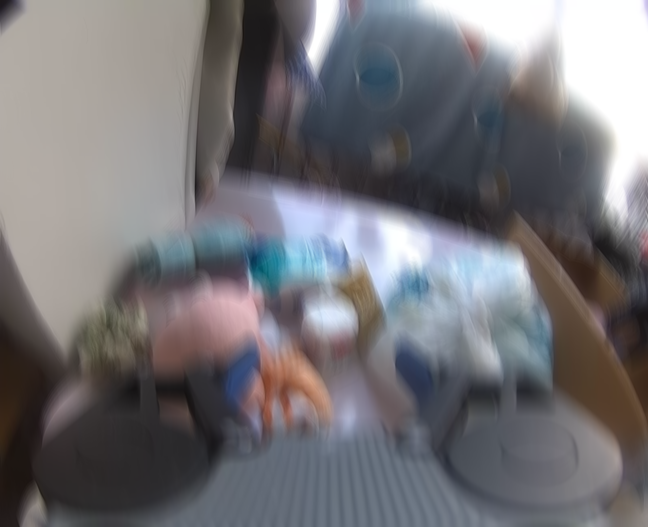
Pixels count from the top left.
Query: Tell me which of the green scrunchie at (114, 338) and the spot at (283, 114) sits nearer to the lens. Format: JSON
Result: {"estimate": "green scrunchie at (114, 338)"}
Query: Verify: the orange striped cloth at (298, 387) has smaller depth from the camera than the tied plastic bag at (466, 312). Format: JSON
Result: {"estimate": true}
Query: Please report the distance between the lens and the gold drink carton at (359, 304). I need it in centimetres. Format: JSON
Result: {"estimate_cm": 31.0}
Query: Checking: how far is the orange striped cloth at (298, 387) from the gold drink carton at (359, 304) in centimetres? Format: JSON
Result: {"estimate_cm": 11.6}
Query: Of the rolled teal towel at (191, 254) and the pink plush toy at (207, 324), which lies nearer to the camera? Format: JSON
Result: {"estimate": "pink plush toy"}
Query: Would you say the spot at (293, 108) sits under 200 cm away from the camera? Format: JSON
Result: {"estimate": true}
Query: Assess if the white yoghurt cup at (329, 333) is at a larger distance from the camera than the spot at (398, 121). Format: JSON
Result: {"estimate": false}
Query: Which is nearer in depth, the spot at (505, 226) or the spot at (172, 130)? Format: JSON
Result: {"estimate": "spot at (172, 130)"}
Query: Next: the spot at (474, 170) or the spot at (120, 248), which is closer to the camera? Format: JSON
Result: {"estimate": "spot at (120, 248)"}
